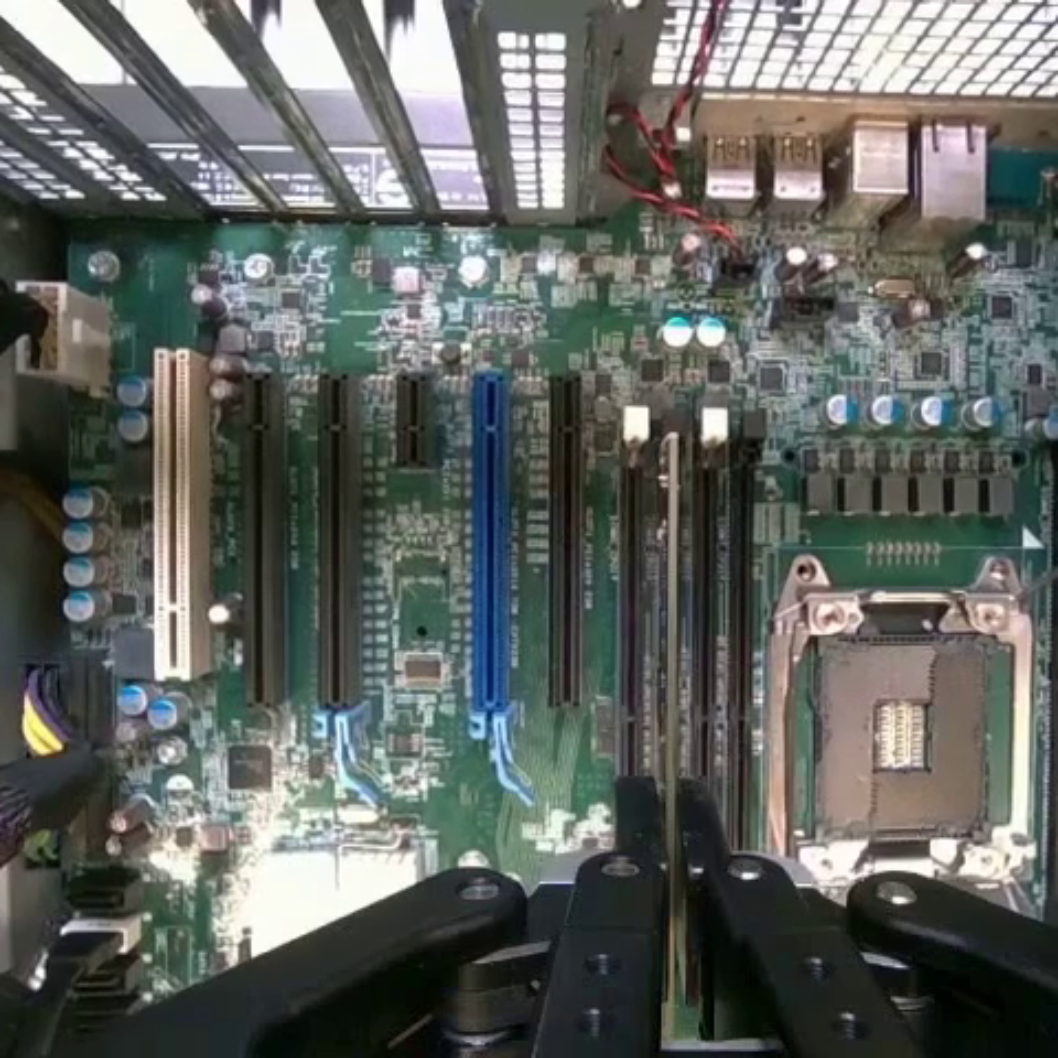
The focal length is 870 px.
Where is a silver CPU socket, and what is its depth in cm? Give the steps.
Location: (900, 717)
Endpoints: (765, 724), (1032, 724)
Apparent size = 1032 − 765 = 267 px
Real size ≈ 7.8 cm
Distance = focal length × real size / apparent size = 870 × 7.8 / 267 = 25.4 cm
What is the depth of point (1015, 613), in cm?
24.5
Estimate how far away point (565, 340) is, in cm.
24.1
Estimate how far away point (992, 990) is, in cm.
8.8
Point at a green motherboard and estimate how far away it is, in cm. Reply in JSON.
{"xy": [424, 618], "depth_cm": 24.1}
